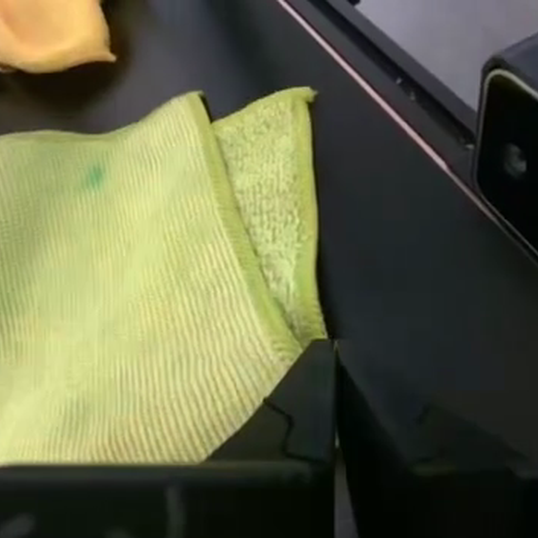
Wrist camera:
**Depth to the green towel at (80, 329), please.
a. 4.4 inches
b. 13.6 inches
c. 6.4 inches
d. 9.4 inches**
c

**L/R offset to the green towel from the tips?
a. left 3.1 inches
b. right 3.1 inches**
a

